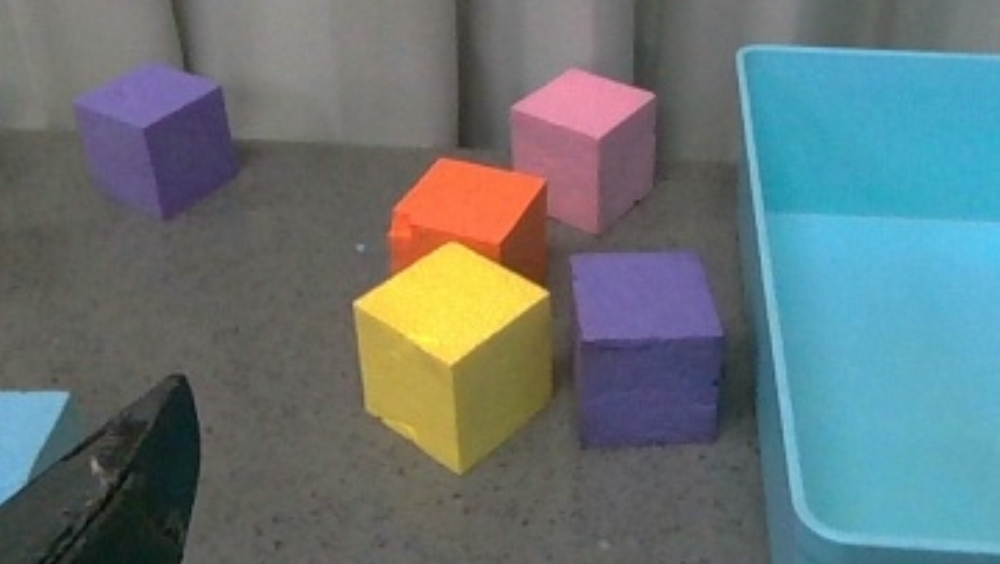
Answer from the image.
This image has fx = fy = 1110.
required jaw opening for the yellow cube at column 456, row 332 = 0.090m
